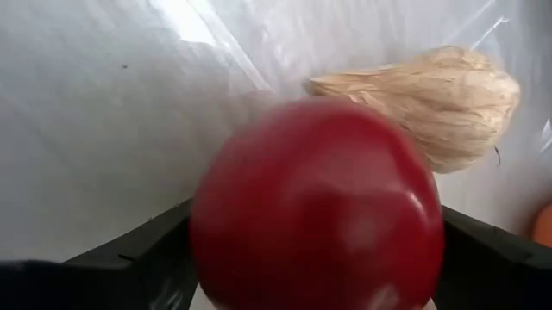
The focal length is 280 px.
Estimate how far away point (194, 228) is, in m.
0.073
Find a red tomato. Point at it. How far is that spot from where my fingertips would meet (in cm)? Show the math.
Where the fingertips would meet: pixel (307, 204), depth ≈ 10.9 cm
Red tomato: pixel (316, 224), depth ≈ 6.1 cm
Ahead = object depth − fingertip depth = 6.1 − 10.9 = -4.8 cm
Right of the fingertips ≈ -0.3 cm
Down from the fingertips ≈ -0.4 cm
Straight-line distance = √(ahead² + right² + down²) = √((-4.8)² + (-0.3)² + (-0.4)²) = 4.8 cm
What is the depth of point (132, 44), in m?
0.087
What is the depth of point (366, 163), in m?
0.064
